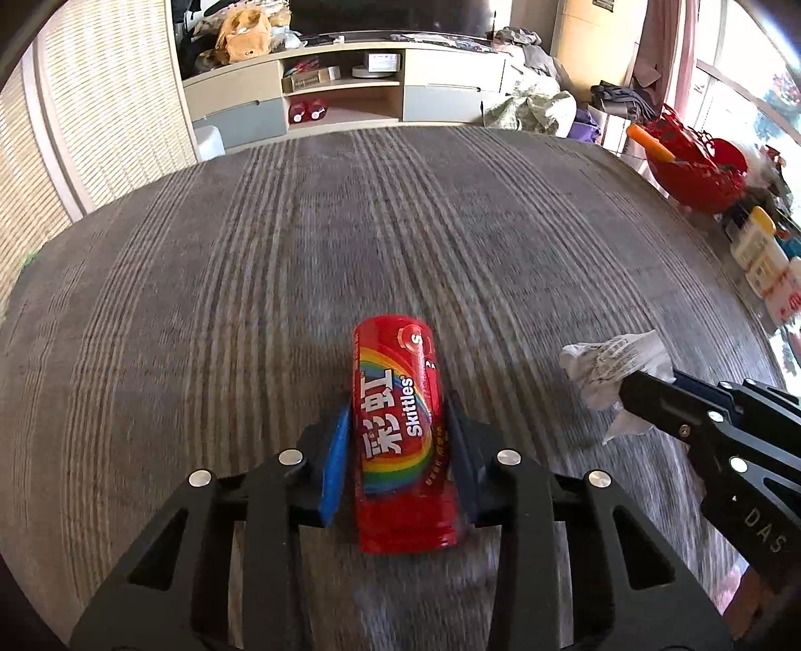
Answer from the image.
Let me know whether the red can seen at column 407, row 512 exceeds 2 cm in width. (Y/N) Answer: Y
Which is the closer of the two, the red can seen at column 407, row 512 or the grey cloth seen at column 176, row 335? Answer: The red can is the nearer one.
